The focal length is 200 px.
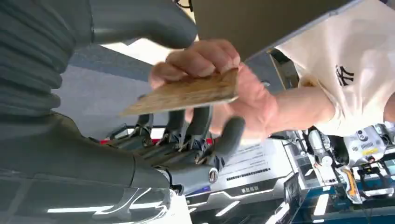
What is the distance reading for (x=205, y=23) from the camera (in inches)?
10.08

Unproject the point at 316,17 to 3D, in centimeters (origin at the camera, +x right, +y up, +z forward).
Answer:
(10.1, 8.2, 16.9)

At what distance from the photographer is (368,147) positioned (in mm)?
1530

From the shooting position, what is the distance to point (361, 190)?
1559 mm

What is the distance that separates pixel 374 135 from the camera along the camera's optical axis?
1.54m

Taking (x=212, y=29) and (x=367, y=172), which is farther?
(x=367, y=172)

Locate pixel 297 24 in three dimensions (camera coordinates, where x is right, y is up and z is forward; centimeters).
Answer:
(8.9, 8.0, 17.7)

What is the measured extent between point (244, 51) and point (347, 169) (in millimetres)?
2015

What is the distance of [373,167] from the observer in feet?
5.27

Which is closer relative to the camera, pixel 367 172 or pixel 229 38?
pixel 229 38

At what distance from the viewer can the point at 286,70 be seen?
9.991 feet

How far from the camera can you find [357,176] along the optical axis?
1.65 meters

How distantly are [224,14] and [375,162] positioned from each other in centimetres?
200.2

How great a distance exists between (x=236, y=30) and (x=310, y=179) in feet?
17.94

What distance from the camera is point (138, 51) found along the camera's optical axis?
0.54 metres

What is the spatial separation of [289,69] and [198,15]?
313.5 centimetres
